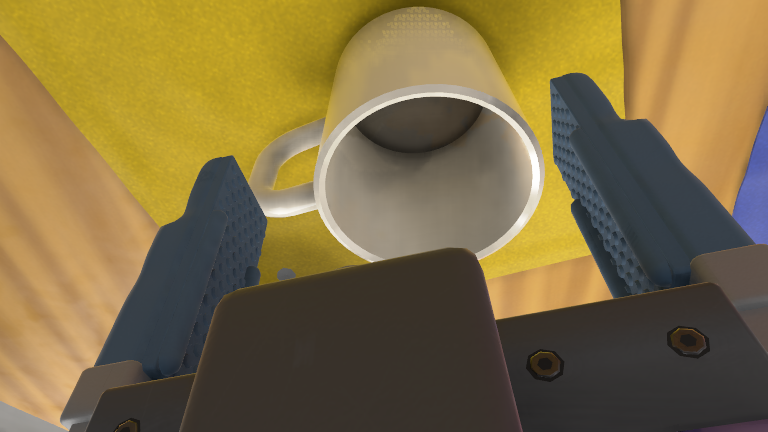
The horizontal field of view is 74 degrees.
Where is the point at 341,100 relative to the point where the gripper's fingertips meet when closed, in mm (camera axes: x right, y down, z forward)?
(-18, -21, 18)

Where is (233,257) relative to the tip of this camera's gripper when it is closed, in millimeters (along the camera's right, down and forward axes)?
(-45, 30, -17)

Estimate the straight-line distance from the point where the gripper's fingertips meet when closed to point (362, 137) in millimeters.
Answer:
97

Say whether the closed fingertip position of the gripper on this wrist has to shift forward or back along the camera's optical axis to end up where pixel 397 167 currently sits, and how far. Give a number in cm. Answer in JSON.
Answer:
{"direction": "forward", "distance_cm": 9.2}

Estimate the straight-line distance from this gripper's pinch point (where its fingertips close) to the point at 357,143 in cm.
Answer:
8.8

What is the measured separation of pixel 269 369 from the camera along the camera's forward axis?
50mm

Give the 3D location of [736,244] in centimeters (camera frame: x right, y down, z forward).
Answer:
(5.9, 0.5, 8.4)

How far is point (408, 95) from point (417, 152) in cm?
10.7

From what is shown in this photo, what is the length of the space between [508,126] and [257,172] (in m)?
0.105

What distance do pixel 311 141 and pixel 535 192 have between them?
0.345 ft

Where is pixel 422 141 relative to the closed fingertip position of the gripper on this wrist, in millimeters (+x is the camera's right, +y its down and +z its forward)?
(16, -19, 99)

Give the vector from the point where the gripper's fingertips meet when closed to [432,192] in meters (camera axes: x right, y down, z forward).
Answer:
(0.019, 0.008, 0.077)

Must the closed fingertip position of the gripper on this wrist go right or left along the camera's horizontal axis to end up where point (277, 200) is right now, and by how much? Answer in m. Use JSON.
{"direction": "left", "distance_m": 0.044}

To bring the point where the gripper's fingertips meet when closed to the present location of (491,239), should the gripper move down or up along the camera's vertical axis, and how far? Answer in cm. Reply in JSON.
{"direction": "down", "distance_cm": 2.8}

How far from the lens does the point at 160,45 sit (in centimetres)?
22.9

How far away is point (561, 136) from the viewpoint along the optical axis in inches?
5.48

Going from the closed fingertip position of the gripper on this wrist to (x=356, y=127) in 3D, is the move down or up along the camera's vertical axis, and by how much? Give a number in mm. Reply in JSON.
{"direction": "up", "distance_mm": 25}

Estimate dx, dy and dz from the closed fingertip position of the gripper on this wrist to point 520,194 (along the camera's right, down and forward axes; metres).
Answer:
(0.047, 0.011, 0.031)

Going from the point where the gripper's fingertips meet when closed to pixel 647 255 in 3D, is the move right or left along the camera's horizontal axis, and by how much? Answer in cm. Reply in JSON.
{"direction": "right", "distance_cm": 4.3}

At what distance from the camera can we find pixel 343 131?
0.161 metres
